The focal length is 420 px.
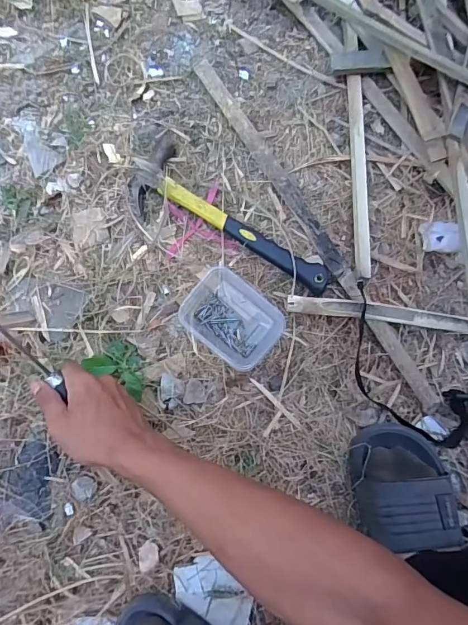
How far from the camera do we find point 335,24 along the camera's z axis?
554 millimetres

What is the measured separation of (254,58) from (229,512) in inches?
21.20

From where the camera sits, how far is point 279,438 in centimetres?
50.9

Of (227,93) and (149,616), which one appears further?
(227,93)

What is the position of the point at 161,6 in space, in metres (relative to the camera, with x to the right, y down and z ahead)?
(-0.096, -0.404, 0.558)

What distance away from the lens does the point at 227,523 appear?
311 millimetres

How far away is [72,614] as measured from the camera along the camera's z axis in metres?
0.489

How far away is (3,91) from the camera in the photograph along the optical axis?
54.7 centimetres

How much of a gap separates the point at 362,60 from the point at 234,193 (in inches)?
9.02

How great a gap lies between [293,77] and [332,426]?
44.7 cm

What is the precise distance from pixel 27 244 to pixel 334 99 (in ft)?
1.409

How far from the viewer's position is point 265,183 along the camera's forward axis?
529 mm

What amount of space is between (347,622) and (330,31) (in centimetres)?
63.1

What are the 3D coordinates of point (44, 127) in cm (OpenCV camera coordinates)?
(-24.3, -23.8, 54.2)

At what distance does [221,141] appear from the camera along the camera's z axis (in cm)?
53.4

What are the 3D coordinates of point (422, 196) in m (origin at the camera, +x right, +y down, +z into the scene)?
(0.242, -0.149, 0.541)

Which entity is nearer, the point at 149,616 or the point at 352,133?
the point at 149,616

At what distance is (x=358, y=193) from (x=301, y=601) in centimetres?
42.5

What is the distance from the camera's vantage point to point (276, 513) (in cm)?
30.3

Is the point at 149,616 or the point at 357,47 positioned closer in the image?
the point at 149,616

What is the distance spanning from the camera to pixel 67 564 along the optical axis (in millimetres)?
498
